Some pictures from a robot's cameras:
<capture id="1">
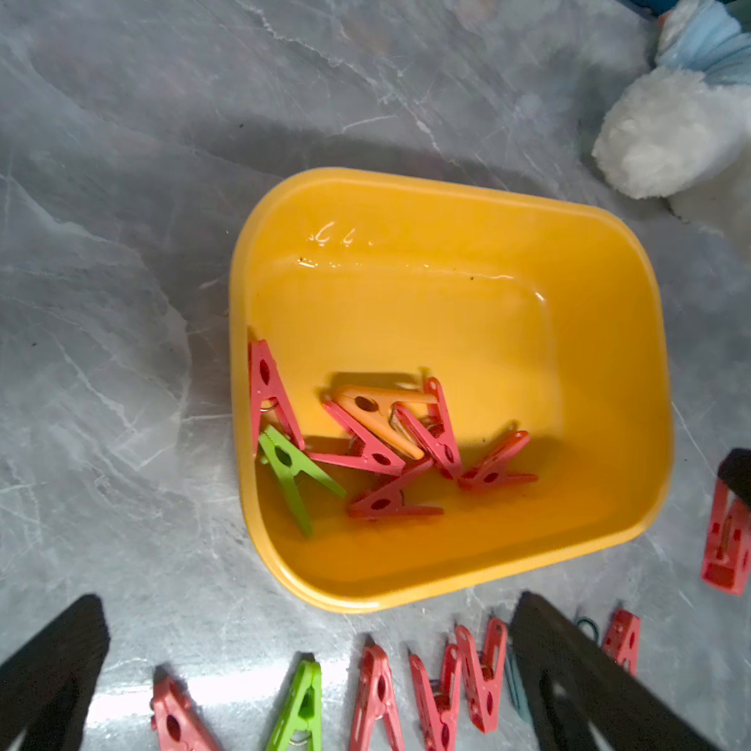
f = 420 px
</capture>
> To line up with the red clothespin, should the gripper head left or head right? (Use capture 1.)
right
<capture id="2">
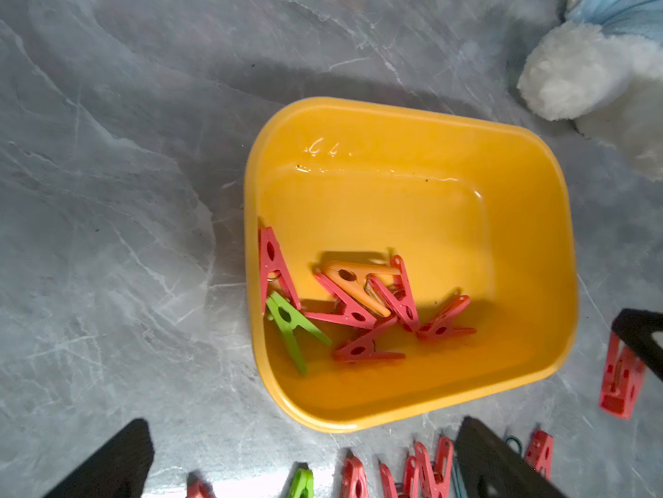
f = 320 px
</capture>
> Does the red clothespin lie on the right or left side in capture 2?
right
